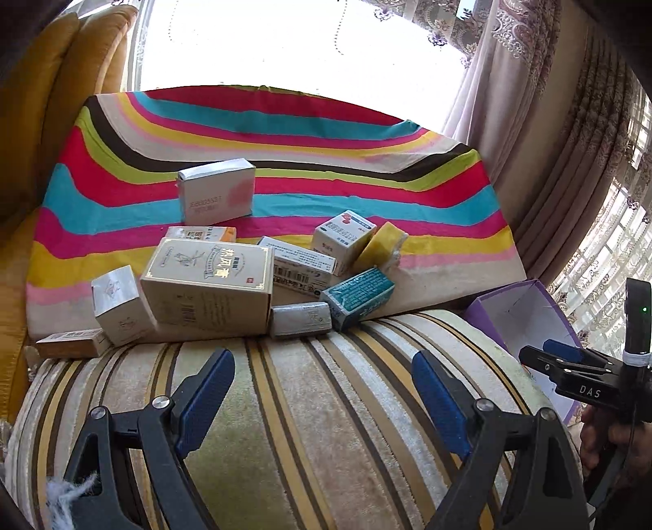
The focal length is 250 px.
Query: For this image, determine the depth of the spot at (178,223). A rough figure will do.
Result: 26 cm.
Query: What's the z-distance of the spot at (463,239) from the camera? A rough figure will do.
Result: Somewhere near 42 cm.
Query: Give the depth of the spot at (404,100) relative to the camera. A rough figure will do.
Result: 62 cm from the camera.
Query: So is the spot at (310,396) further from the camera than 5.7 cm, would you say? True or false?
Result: True.
